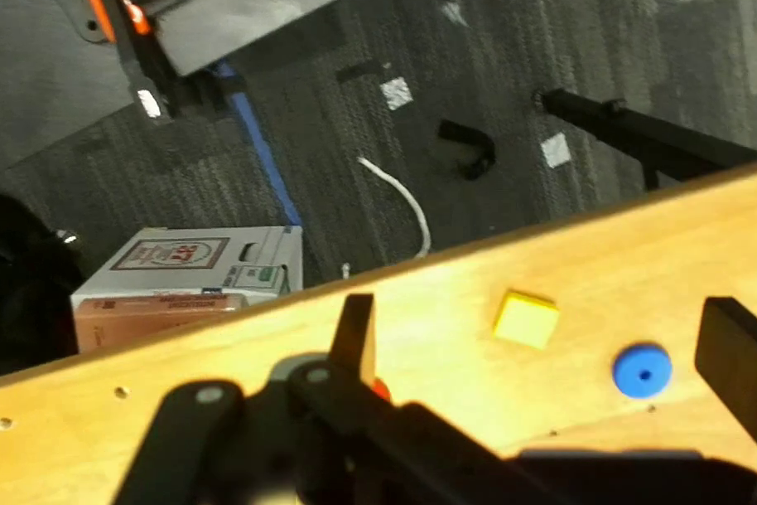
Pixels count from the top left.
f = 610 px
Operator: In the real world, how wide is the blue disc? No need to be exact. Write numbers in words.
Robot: Four centimetres
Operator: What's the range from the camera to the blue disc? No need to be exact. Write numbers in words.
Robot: Thirty-eight centimetres
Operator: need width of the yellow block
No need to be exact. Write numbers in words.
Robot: Four centimetres
